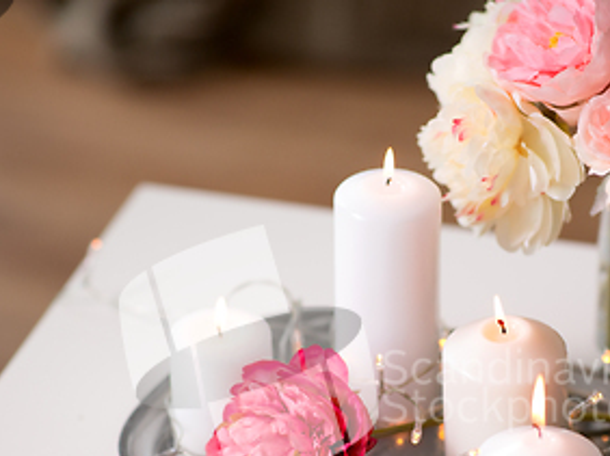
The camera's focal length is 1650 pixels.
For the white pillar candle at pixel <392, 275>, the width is 6.0 centimetres.
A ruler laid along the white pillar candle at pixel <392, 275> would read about 15.7 centimetres.
